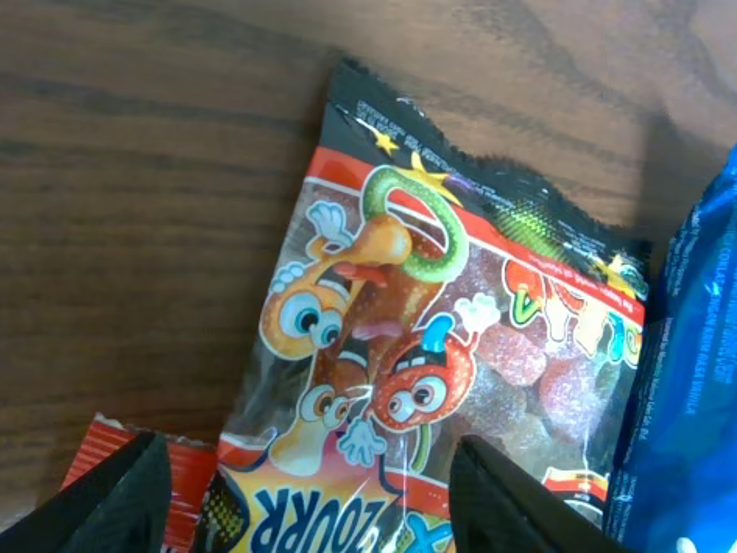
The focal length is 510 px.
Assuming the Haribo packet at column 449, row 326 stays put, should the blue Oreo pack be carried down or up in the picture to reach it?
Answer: up
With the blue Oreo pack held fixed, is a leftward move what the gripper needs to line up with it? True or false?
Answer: False
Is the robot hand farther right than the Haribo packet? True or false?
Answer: False
